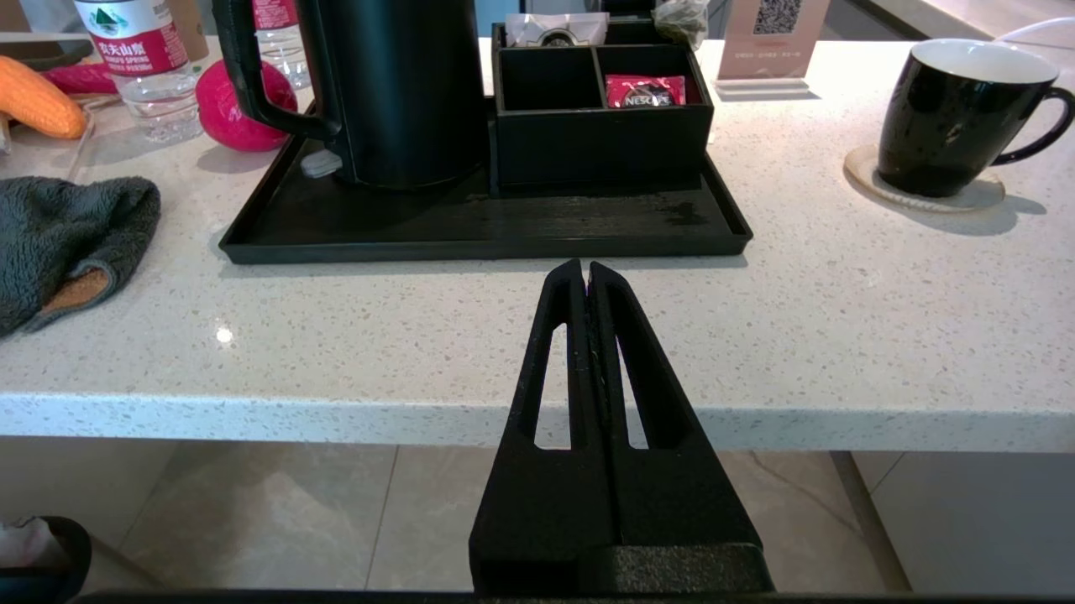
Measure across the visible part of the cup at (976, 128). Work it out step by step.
Actual size: about 10.3 cm
Opposite edges: (966, 185), (993, 44)
Size in pixels = sqrt((993 - 966)^2 + (185 - 44)^2) = 144 px
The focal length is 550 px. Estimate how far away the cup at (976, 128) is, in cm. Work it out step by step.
Depth = focal length * actual size / size in pixels = 550 * 10.3 / 144 = 39.3 cm
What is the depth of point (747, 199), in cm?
41.5
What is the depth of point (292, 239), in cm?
38.4
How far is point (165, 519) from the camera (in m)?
1.144
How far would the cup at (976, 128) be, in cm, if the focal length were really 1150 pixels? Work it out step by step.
Depth = focal length * actual size / size in pixels = 1150 * 10.3 / 144 = 82.3 cm
